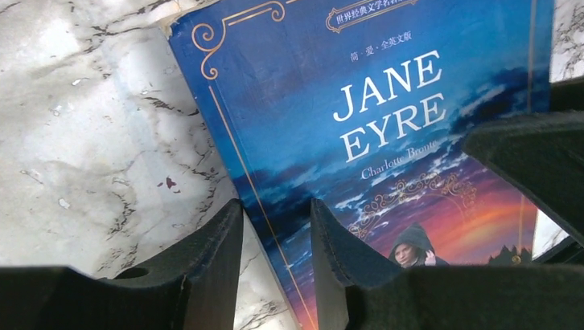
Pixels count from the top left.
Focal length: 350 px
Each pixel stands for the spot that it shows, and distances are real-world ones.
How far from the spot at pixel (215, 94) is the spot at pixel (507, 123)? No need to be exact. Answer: 5in
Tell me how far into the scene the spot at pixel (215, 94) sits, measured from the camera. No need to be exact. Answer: 5in
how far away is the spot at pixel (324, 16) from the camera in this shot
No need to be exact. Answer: 5in
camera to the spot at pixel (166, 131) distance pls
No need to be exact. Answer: 5in
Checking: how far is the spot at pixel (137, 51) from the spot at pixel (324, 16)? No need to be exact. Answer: 3in
